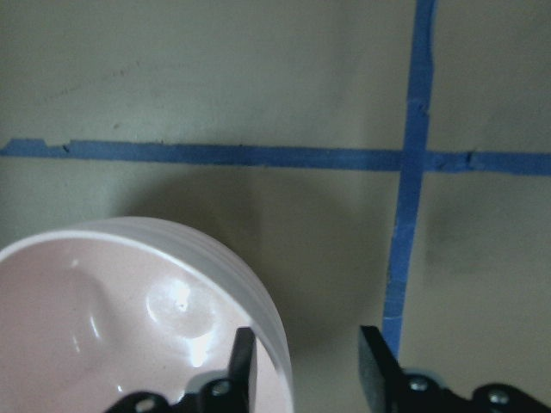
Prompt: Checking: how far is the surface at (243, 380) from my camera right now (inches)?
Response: Depth: 4.7 inches.

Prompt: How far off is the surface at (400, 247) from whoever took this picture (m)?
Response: I'd say 0.208 meters.

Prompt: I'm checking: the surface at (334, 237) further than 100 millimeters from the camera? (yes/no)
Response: yes

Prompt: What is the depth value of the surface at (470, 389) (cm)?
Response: Close to 22.8 centimeters.

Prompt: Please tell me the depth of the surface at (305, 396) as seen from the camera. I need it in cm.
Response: About 24.8 centimeters from the camera.

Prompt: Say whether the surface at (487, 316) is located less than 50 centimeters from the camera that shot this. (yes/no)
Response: yes

